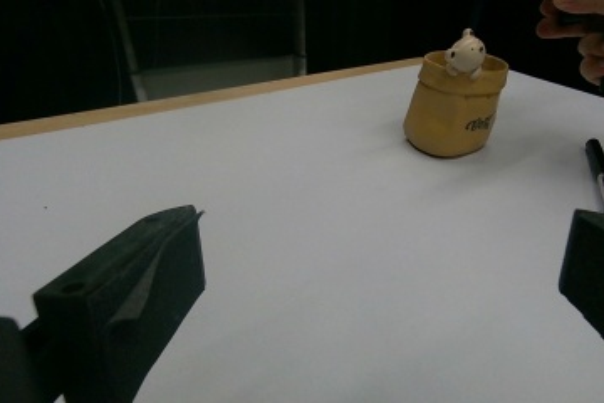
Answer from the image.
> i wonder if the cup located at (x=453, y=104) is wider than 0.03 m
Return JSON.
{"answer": true}
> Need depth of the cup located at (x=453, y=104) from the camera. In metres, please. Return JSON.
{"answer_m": 0.307}
